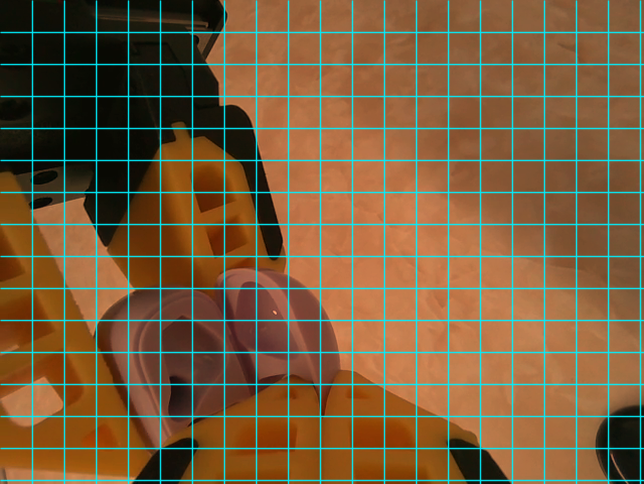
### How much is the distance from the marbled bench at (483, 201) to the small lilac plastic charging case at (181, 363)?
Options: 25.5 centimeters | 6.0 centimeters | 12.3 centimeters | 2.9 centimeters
25.5 centimeters

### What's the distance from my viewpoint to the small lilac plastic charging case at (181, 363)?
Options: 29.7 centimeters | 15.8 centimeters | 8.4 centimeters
8.4 centimeters

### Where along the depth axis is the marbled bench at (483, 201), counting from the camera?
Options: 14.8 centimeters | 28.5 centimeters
28.5 centimeters

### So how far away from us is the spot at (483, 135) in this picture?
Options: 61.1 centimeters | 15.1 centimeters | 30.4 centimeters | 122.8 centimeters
30.4 centimeters

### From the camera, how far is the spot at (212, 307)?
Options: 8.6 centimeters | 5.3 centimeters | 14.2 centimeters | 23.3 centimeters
8.6 centimeters

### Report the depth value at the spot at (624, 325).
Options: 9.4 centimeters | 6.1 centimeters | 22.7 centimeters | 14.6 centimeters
22.7 centimeters

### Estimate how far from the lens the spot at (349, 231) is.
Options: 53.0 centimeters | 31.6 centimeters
31.6 centimeters

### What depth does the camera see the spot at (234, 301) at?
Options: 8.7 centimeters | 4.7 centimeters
8.7 centimeters

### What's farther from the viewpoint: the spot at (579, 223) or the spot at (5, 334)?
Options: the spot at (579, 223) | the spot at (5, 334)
the spot at (579, 223)

